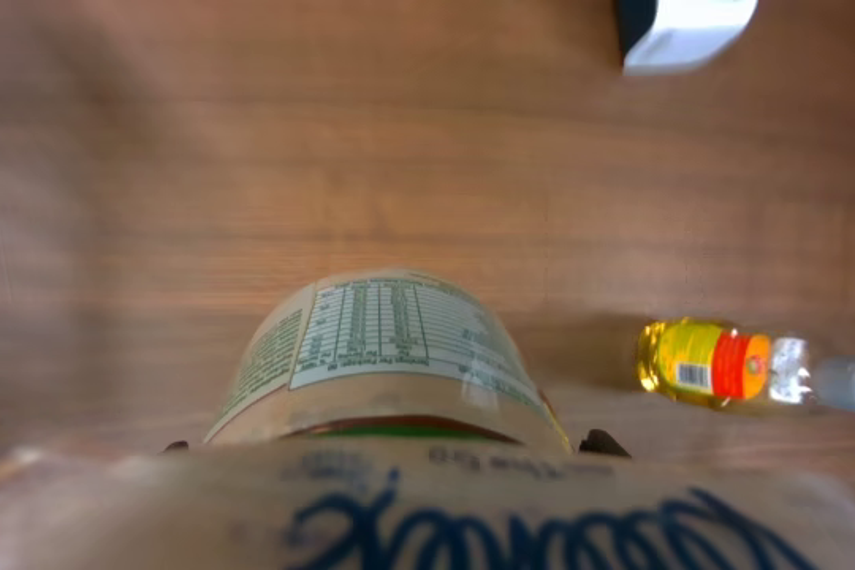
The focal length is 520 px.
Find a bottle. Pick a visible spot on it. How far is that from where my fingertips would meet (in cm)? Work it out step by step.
Where the fingertips would meet: at (399, 468), depth ~ 9.5 cm
Bottle: at (718, 366), depth ~ 33.8 cm
Ahead = object depth - fingertip depth = 33.8 - 9.5 = 24.3 cm
Right of the fingertips ~ 20.9 cm
Down from the fingertips ~ 1.9 cm
Straight-line distance = sqrt(ahead**2 + right**2 + down**2) = sqrt(24.3**2 + 20.9**2 + 1.9**2) = 32.1 cm
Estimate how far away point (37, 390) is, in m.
0.315
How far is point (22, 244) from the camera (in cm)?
31.8
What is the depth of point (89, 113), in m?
0.332
